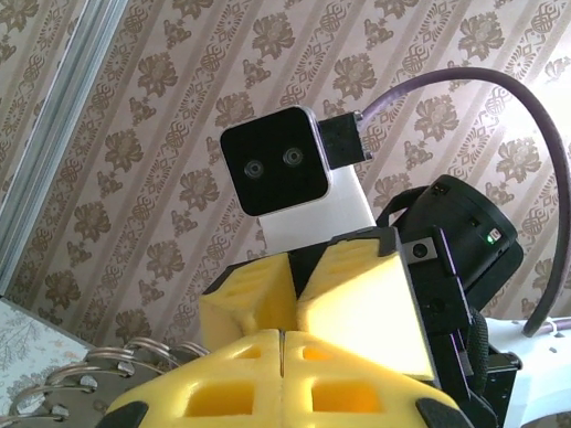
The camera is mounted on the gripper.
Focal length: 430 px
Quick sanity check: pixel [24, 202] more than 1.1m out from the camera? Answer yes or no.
no
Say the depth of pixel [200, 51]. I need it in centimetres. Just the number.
66
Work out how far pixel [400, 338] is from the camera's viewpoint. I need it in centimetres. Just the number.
11
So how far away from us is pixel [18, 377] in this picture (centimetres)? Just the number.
55
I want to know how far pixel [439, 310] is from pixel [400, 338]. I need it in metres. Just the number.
0.07
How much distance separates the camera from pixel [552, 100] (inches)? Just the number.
25
